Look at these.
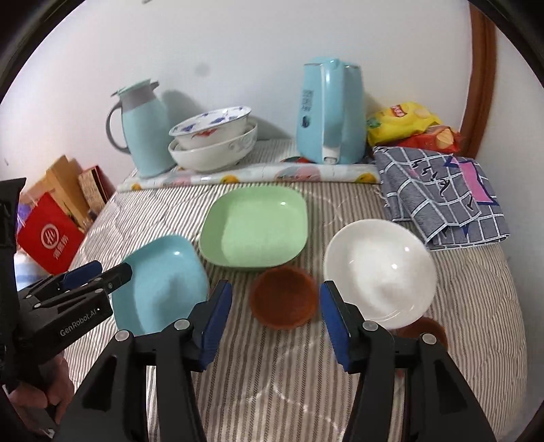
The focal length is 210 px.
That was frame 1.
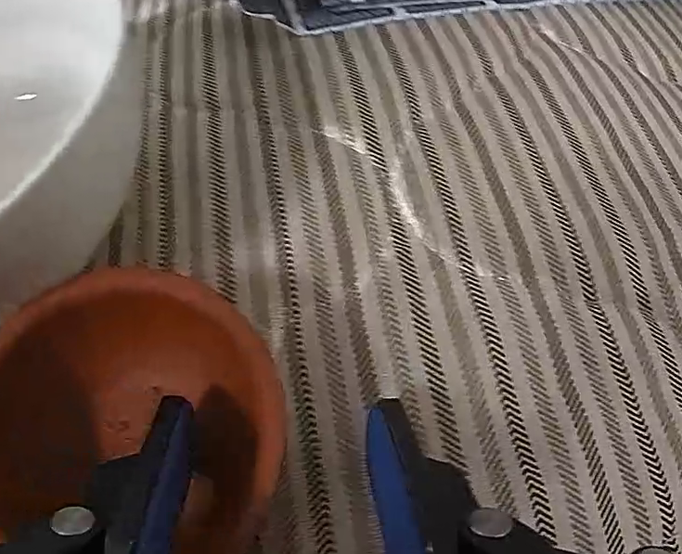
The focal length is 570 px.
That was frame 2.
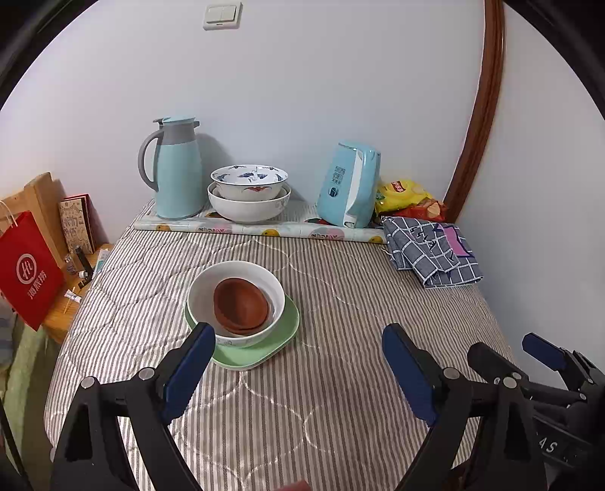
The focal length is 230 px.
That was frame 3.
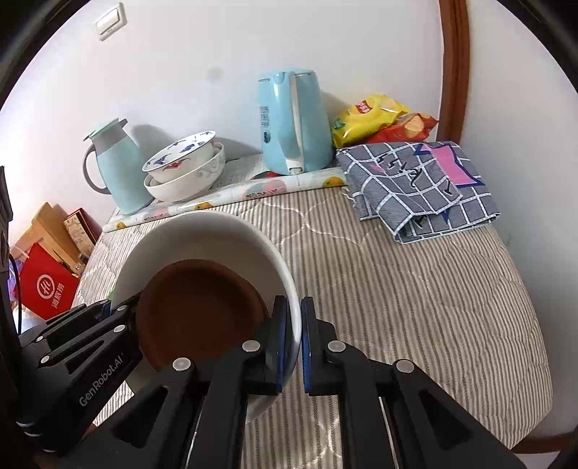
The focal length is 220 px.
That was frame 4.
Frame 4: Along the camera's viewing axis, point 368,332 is 0.228 m out.
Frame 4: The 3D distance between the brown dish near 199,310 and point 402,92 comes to 0.612 m.
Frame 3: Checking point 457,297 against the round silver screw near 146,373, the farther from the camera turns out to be point 457,297.
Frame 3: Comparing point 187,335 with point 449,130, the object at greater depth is point 449,130.
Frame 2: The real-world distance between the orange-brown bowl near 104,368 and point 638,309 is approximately 0.138 m.
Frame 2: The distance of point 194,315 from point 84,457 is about 0.046 m.
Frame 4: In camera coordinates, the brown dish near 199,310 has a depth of 0.109 m.
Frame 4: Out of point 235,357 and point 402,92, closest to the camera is point 235,357.
